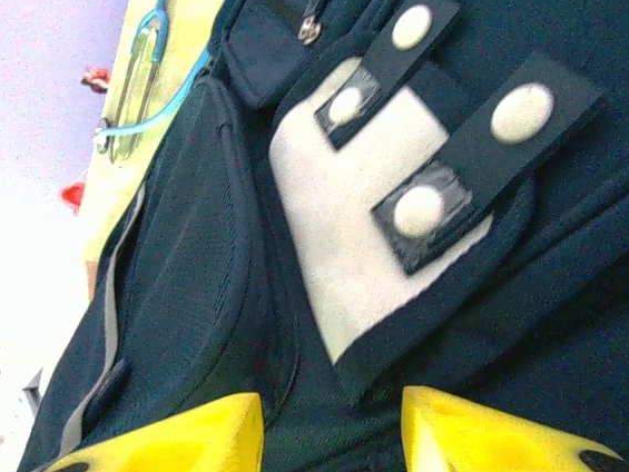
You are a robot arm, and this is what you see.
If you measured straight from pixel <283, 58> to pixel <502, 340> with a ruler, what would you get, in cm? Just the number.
16

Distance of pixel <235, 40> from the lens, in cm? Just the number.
25

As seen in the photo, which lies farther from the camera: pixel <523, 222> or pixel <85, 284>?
pixel <85, 284>

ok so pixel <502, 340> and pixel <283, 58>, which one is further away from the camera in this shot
pixel <283, 58>

